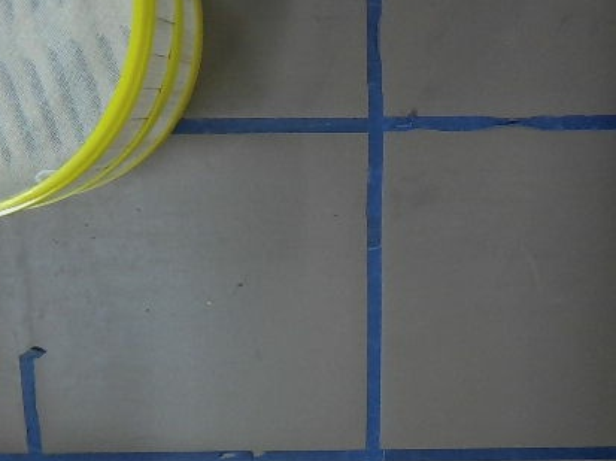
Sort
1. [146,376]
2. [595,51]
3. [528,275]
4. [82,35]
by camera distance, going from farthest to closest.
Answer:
1. [146,376]
2. [528,275]
3. [595,51]
4. [82,35]

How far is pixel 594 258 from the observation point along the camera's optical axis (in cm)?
46.6

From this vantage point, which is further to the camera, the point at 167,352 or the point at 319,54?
the point at 167,352

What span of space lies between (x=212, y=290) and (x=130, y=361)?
0.079m

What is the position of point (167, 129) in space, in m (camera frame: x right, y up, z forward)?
(-0.088, 0.064, 0.445)

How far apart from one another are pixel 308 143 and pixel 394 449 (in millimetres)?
229

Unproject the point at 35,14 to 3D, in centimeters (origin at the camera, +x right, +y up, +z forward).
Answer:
(-14.2, 11.3, 37.5)

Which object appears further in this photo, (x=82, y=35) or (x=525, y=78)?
(x=525, y=78)

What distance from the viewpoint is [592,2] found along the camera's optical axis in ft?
1.434

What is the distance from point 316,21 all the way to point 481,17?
0.106m

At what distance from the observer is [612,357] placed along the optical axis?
478 millimetres

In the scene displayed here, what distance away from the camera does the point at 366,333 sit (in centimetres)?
48.6

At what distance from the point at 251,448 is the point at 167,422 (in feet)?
0.206

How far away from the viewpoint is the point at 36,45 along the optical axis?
378 mm

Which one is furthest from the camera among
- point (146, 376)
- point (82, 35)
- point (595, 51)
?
point (146, 376)

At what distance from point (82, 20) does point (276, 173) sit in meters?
0.154

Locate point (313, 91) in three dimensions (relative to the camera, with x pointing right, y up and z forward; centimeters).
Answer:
(0.4, 9.1, 45.9)

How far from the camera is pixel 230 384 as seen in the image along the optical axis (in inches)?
19.64

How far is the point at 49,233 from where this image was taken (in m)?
0.487

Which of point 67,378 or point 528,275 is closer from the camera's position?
point 528,275

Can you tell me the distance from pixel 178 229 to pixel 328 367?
5.62 inches

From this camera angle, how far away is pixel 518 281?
0.473m

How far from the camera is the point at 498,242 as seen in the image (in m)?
0.469
